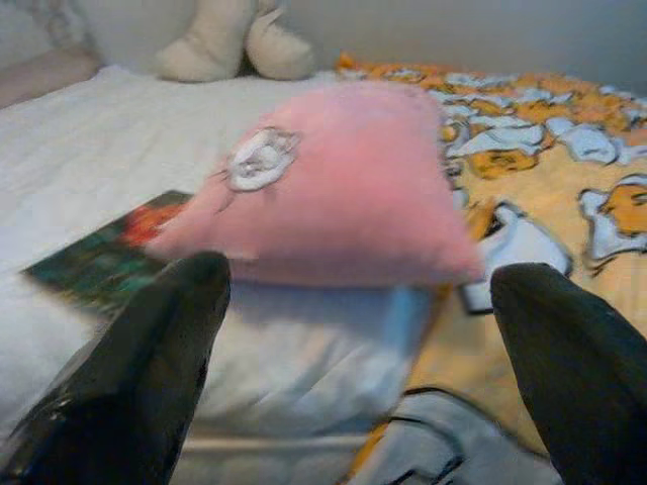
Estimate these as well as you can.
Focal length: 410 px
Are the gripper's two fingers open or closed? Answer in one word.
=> Open
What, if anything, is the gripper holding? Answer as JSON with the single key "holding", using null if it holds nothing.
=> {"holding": null}
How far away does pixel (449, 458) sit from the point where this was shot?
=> 33.8 centimeters
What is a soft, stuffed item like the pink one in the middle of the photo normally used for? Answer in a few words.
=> Resting or leaning on
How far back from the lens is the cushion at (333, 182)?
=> 32.4 centimeters
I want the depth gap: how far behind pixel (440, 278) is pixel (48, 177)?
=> 28.7 centimeters
